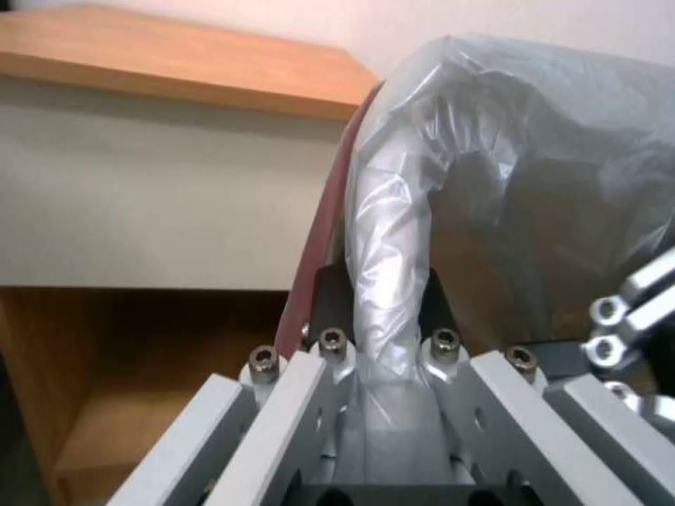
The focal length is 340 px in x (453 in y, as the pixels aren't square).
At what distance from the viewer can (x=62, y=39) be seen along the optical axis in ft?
0.961

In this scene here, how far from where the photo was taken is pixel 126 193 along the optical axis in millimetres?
287

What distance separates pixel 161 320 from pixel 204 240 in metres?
0.363

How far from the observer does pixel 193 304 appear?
64.8 centimetres

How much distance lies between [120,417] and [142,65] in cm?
38.7

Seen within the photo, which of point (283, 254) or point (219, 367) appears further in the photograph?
point (219, 367)

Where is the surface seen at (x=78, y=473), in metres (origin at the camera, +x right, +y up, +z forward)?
(-0.332, -0.211, 0.430)

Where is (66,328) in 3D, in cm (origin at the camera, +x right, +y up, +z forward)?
(-35.2, -7.4, 43.7)

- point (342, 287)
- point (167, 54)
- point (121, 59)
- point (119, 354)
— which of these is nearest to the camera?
point (342, 287)

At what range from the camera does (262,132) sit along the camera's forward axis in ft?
0.950

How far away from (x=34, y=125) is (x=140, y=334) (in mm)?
385

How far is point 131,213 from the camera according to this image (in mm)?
295

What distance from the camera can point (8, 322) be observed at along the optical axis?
0.333m

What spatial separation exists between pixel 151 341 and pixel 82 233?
319 millimetres

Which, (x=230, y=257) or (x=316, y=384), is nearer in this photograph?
(x=316, y=384)

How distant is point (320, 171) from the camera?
12.48 inches

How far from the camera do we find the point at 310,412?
0.260 ft

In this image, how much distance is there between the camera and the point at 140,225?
0.301 m

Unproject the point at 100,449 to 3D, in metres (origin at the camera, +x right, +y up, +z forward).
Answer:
(-0.313, -0.194, 0.444)

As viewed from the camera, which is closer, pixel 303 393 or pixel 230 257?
pixel 303 393

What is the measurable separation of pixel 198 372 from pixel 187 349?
0.152 feet

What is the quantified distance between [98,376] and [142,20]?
1.288 feet

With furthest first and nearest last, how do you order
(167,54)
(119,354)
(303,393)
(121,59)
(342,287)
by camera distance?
(119,354) → (167,54) → (121,59) → (342,287) → (303,393)
